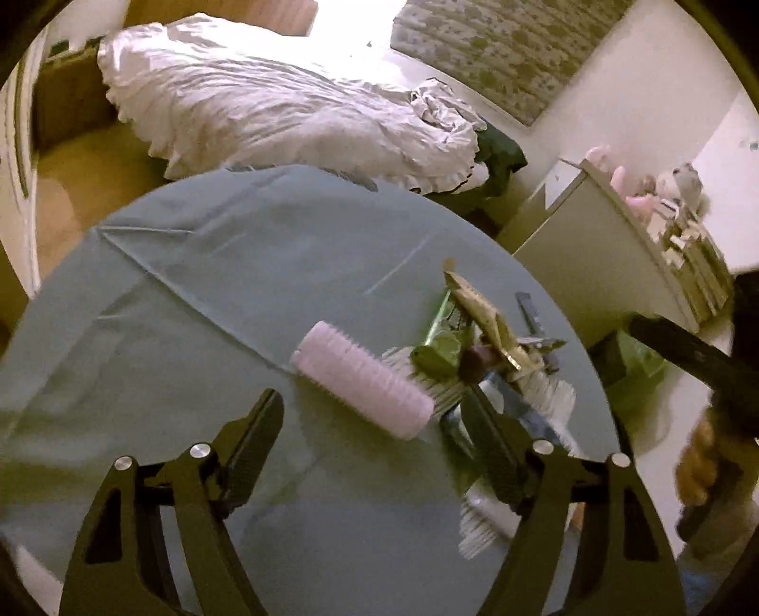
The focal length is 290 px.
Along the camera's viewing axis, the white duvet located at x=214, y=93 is 514 mm out.
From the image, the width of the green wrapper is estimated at 27 mm.
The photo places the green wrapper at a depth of 176 mm.
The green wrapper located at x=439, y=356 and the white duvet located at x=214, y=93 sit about 837 mm from each other.
